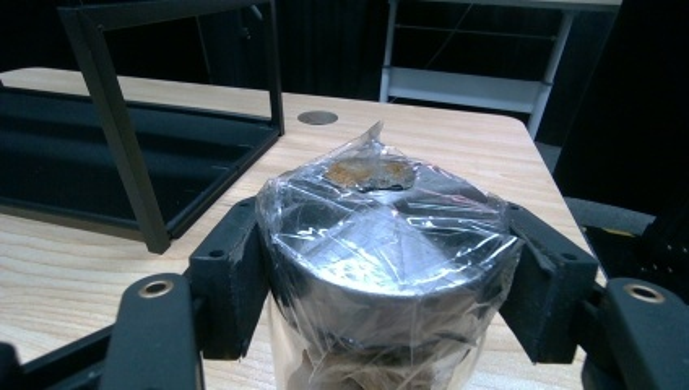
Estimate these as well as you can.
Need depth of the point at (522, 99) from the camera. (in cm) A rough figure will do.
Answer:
133
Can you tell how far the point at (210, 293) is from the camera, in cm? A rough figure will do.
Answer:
7
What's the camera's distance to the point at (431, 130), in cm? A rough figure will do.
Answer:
50
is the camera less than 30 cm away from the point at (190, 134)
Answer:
No
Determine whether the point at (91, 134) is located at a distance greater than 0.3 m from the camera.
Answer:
Yes
